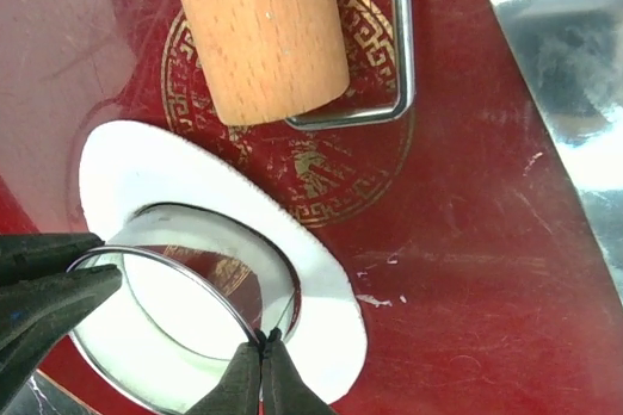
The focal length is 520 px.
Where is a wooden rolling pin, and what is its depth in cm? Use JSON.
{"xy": [266, 35], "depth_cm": 9.6}
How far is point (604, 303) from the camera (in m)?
0.13
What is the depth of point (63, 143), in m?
0.17
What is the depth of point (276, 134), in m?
0.14
